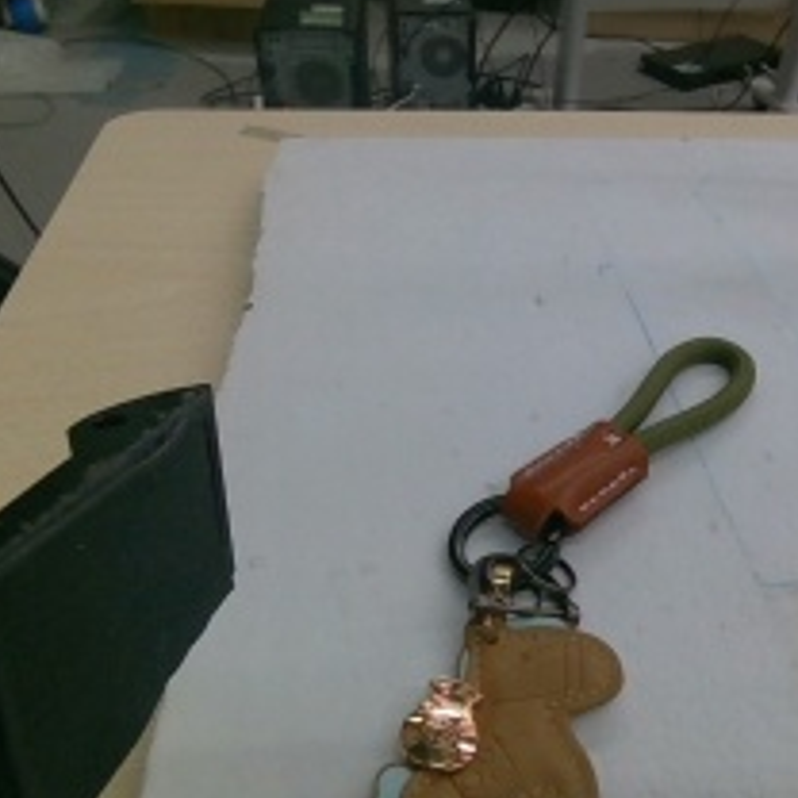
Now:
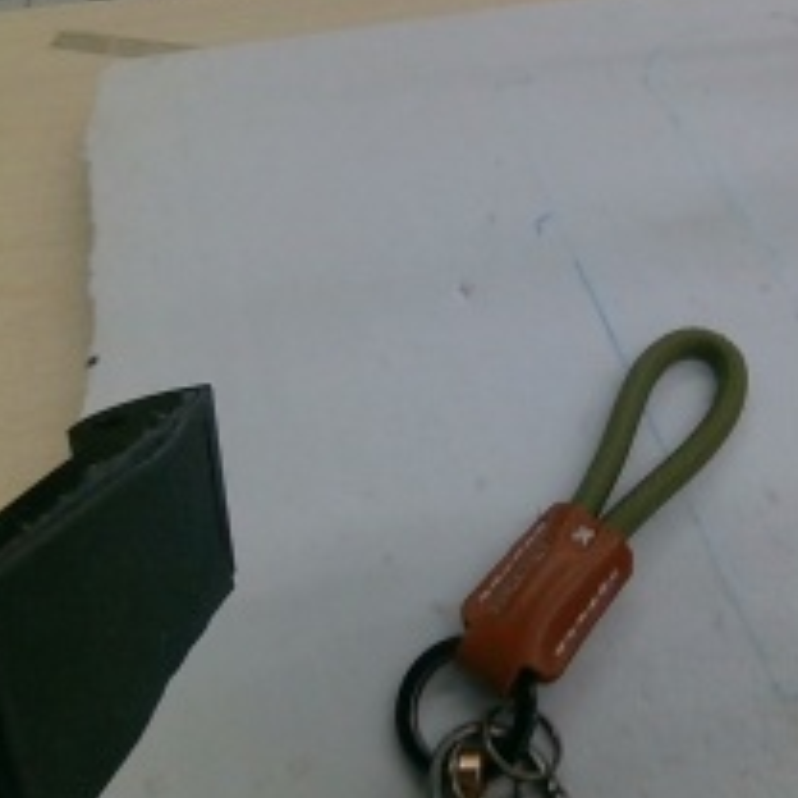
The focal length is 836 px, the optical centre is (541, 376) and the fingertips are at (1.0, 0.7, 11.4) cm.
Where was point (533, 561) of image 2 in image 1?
[570, 452]
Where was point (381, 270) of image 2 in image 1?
[476, 281]
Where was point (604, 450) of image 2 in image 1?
[633, 401]
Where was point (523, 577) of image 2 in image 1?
[561, 461]
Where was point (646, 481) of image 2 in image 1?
[667, 421]
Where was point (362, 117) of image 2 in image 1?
[475, 189]
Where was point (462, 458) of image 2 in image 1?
[522, 399]
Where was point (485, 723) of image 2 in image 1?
[518, 553]
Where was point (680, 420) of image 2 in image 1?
[697, 397]
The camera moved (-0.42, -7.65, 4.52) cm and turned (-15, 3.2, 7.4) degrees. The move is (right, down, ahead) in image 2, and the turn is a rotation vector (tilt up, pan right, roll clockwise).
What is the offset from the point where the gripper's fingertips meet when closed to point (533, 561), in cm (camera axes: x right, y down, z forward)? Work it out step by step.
In image 1: (570, 452)
Lens distortion: small
Without the rotation = (570, 452) rotated by (15, -3.2, -7.4) degrees = (519, 231)
Parallax in y = 231 − 561 = -330 px
Pixels from centre = 231 − 376 = -145 px
Depth = (focal length × move down − pixels from centre × move ahead) ÷ parallax = (836 × (-7.65) − (-145) × 4.52) ÷ (-330) = (-6395.4 − (-655.4)) ÷ (-330) = -5740 ÷ (-330) = 17.4 cm
Right of the camera = (x − centre x) × depth ÷ focal length = (533 − 541) × 17.4 ÷ 836 = -0.2 cm
Down from the camera = (y − centre y) × depth ÷ focal length = (561 − 376) × 17.4 ÷ 836 = 3.9 cm
Offset = (right, down, depth) − fingertips = (-0.2, 3.9, 17.4) − (1.0, 0.7, 11.4) = (-1.2, 3.2, 6.0) cm
If I closed now, would that point be between the fingertips? no
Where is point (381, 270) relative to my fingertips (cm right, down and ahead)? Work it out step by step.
In image 1: (476, 281)
Lens distortion: small
Without the rotation = (476, 281) rotated by (15, -3.2, -7.4) degrees = (395, 59)
Parallax in y = 59 − 270 = -211 px
Pixels from centre = 59 − 376 = -317 px
Depth = (focal length × move down − pixels from centre × move ahead) ÷ parallax = (836 × (-7.65) − (-317) × 4.52) ÷ (-211) = (-6395.4 − (-1432.84)) ÷ (-211) = -4962.56 ÷ (-211) = 23.5 cm
Right of the camera = (x − centre x) × depth ÷ focal length = (381 − 541) × 23.5 ÷ 836 = -4.5 cm
Down from the camera = (y − centre y) × depth ÷ focal length = (270 − 376) × 23.5 ÷ 836 = -3.0 cm
Offset = (right, down, depth) − fingertips = (-4.5, -3.0, 23.5) − (1.0, 0.7, 11.4) = (-5.5, -3.7, 12.1) cm
If I closed now, would that point be between the fingertips? no
